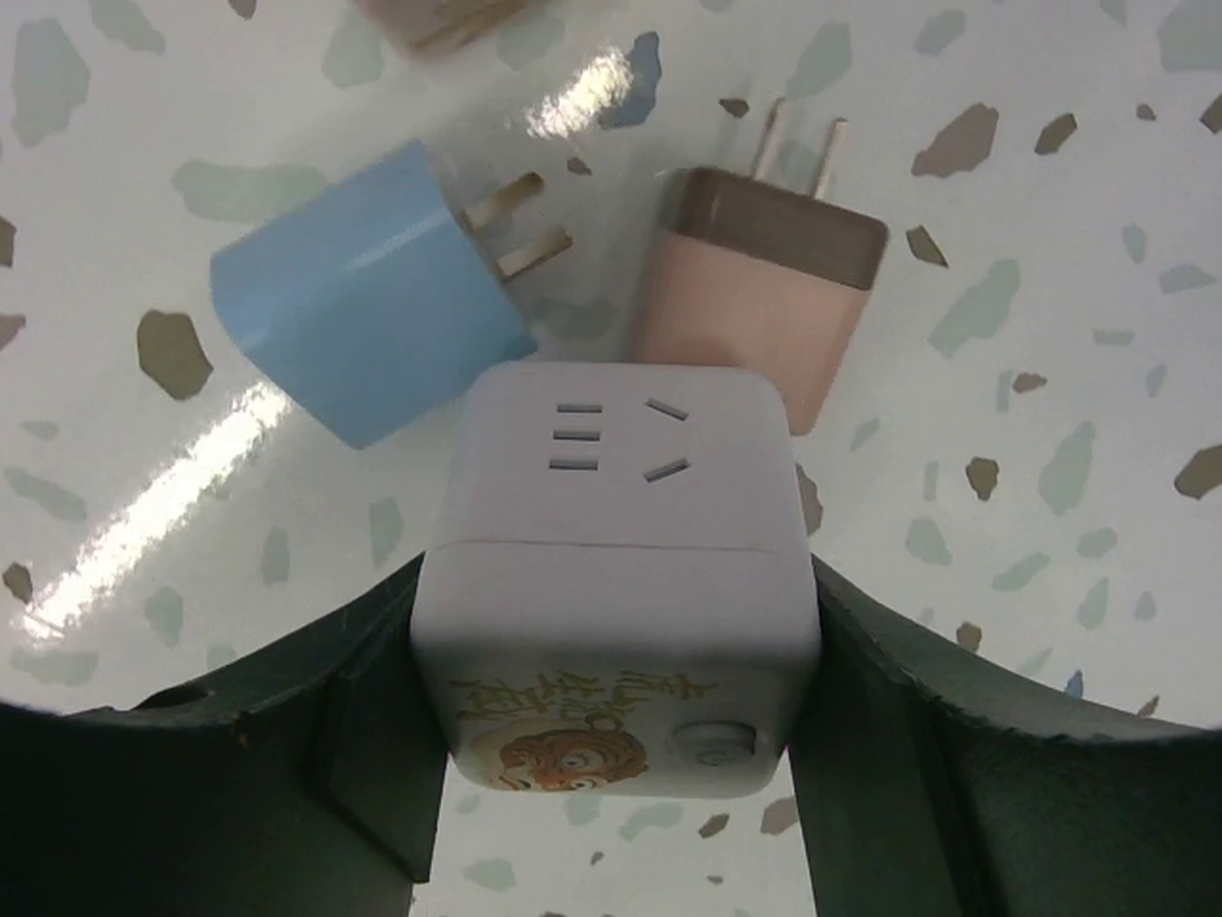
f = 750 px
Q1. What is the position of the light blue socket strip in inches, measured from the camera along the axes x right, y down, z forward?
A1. (-1.7, -1.1, 5.0)

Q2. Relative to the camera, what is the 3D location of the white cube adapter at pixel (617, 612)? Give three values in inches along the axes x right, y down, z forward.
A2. (0.0, 0.7, 4.0)

